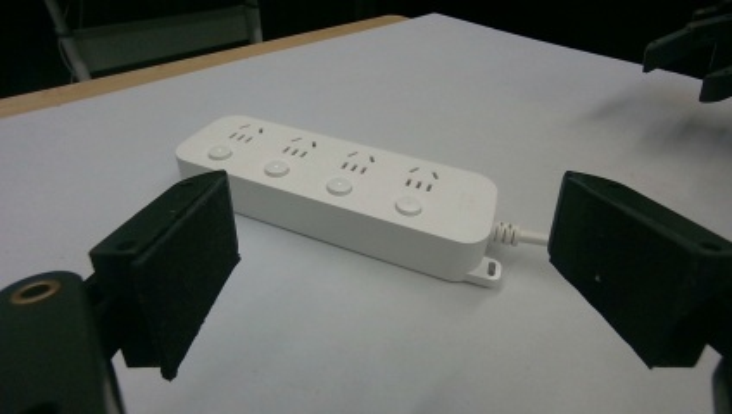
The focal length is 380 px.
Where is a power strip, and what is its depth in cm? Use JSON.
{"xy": [397, 207], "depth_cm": 20.8}
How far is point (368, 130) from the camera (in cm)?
34.1
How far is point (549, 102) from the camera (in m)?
0.413
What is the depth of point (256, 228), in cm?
23.6
